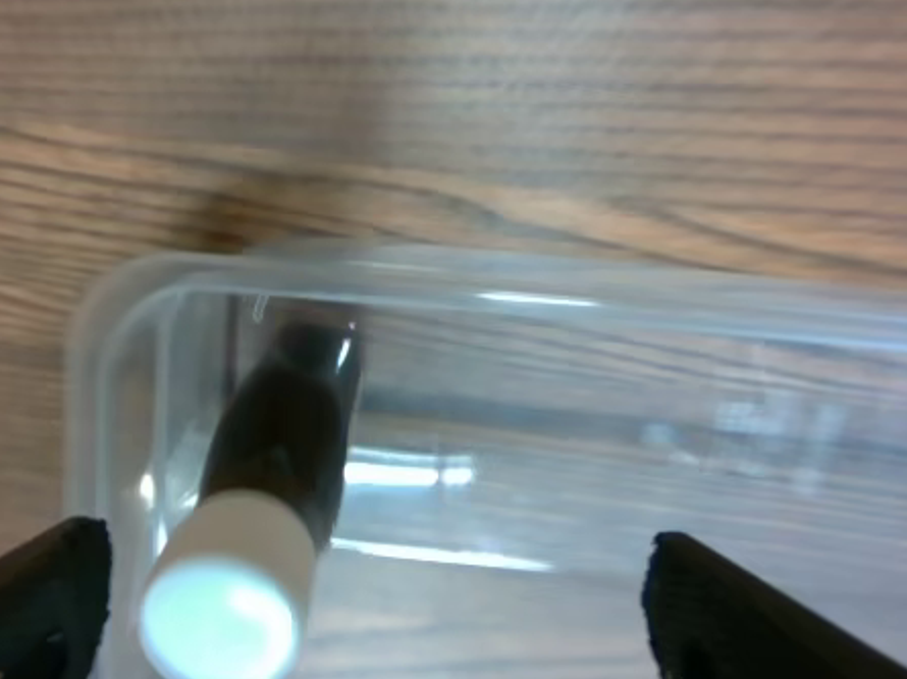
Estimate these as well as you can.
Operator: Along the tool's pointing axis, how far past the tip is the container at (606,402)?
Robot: 121mm or so.
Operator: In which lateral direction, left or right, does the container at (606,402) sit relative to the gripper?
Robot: I'd say right.
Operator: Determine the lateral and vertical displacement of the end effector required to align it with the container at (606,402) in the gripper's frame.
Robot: The gripper should go 80mm right and 52mm down.
